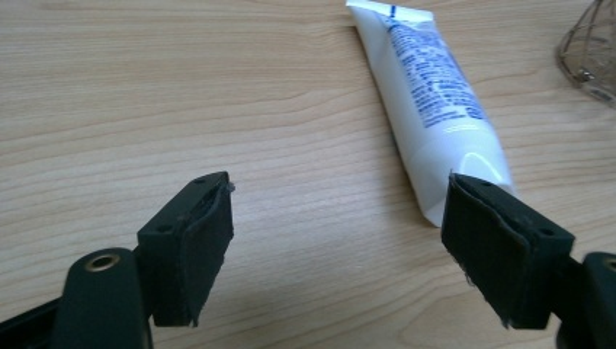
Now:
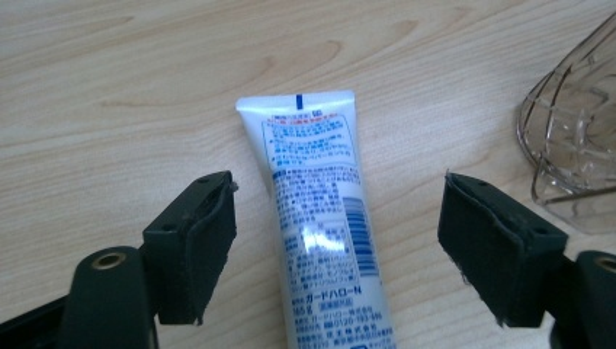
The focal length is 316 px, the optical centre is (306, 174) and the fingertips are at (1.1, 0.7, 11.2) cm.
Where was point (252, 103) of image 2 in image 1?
[360, 3]
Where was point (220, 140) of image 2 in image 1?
[326, 31]
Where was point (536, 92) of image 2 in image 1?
[574, 27]
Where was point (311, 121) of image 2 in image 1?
[404, 26]
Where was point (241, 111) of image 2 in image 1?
[351, 5]
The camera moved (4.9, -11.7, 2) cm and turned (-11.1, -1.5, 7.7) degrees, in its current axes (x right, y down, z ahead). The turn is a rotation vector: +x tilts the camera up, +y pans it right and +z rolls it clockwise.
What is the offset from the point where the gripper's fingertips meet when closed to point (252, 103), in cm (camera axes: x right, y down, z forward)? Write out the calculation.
In image 1: (360, 3)
Lens distortion: small
Corrected for the turn = (360, 3) rotated by (11.1, 1.5, -7.7) degrees = (345, -95)
Shift in y = -95 − 103 = -198 px
Pixels from centre = -95 − 174 = -269 px
Depth = (focal length × move down − pixels from centre × move ahead) / shift = (316 × (-11.7) − (-269) × 2) / (-198) = (-3697.2 − (-538)) / (-198) = -3159.2 / (-198) = 16.0 cm
Right of the camera = (x − centre x) × depth / focal length = (252 − 306) × 16.0 / 316 = -2.7 cm
Down from the camera = (y − centre y) × depth / focal length = (103 − 174) × 16.0 / 316 = -3.6 cm
From the fingertips = (right, down, depth) − fingertips = (-2.7, -3.6, 16.0) − (1.1, 0.7, 11.2) = (-3.8, -4.3, 4.8) cm
Between the fingers? no
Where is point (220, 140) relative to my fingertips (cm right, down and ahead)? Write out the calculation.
In image 1: (326, 31)
Lens distortion: small
Corrected for the turn = (326, 31) rotated by (11.1, 1.5, -7.7) degrees = (311, -53)
Shift in y = -53 − 140 = -193 px
Pixels from centre = -53 − 174 = -227 px
Depth = (focal length × move down − pixels from centre × move ahead) / shift = (316 × (-11.7) − (-227) × 2) / (-193) = (-3697.2 − (-454)) / (-193) = -3243.2 / (-193) = 16.8 cm
Right of the camera = (x − centre x) × depth / focal length = (220 − 306) × 16.8 / 316 = -4.6 cm
Down from the camera = (y − centre y) × depth / focal length = (140 − 174) × 16.8 / 316 = -1.8 cm
From the fingertips = (right, down, depth) − fingertips = (-4.6, -1.8, 16.8) − (1.1, 0.7, 11.2) = (-5.7, -2.5, 5.6) cm
Between the fingers? no
